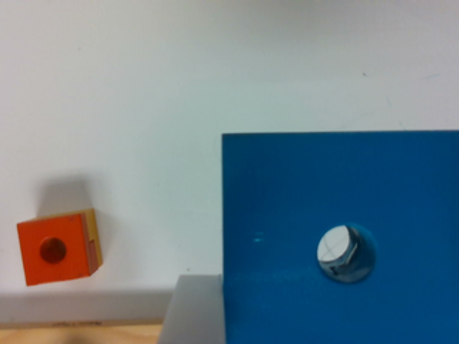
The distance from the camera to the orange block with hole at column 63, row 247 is 11.5 inches.
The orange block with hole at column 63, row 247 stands 1.1 inches high.
